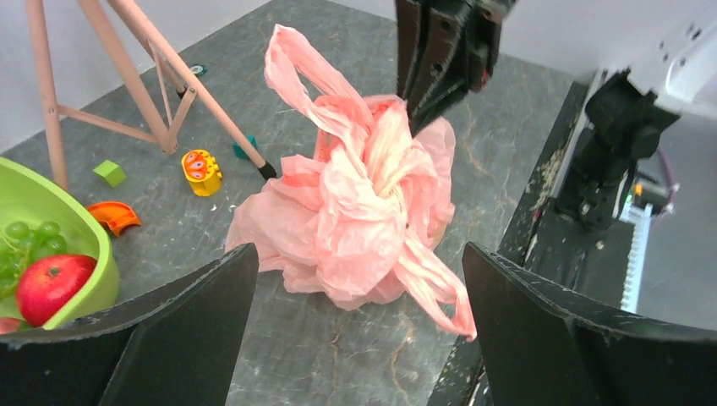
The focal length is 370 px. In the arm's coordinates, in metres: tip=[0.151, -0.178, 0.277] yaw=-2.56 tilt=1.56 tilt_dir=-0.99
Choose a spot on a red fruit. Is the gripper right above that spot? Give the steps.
Red fruit: pixel (53, 279)
Going straight down, the gripper lands at: (361, 394)
Gap right in the image ≈ -0.291 m
Gap up in the image ≈ 0.083 m
Image right, in the arm's axes = (cos(yaw), sin(yaw)) = (cos(-2.56), sin(-2.56)) = (-0.836, -0.549)
Image up, in the arm's axes = (-sin(yaw), cos(yaw)) = (0.549, -0.836)
Move = gap right × image right + gap up × image up = -0.291 × (-0.836, -0.549) + 0.083 × (0.549, -0.836) = (0.289, 0.090) m
Goal = tip + move = (0.151, -0.178) + (0.289, 0.090) = (0.440, -0.088) m
Length of the move = √(0.289² + 0.090²) = 0.303 m
Lined up (within 0.02 m)? 0.303 ≥ 0.02, so no
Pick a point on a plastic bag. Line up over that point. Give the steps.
Plastic bag: pixel (344, 222)
Going straight down, the gripper lands at: (361, 394)
Gap right in the image ≈ -0.010 m
Gap up in the image ≈ 0.059 m
Image right, in the arm's axes = (cos(yaw), sin(yaw)) = (cos(-2.56), sin(-2.56)) = (-0.836, -0.549)
Image up, in the arm's axes = (-sin(yaw), cos(yaw)) = (0.549, -0.836)
Move = gap right × image right + gap up × image up = -0.010 × (-0.836, -0.549) + 0.059 × (0.549, -0.836) = (0.041, -0.044) m
Goal = tip + move = (0.151, -0.178) + (0.041, -0.044) = (0.192, -0.222) m
Length of the move = √(0.041² + (-0.044)²) = 0.060 m
Lined up already (within 0.02 m)? 0.060 ≥ 0.02, so no
